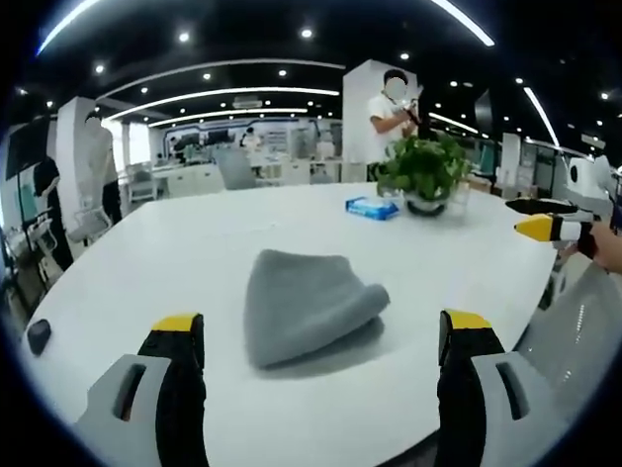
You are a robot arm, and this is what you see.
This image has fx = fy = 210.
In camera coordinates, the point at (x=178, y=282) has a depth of 34 centimeters.
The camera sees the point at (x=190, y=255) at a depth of 43 centimeters.
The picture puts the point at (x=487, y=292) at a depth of 29 centimeters.
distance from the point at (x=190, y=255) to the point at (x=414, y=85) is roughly 474 centimeters
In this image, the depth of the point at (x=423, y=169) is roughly 60 centimeters.
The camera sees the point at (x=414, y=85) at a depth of 312 centimeters.
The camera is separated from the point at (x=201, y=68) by 264 centimeters.
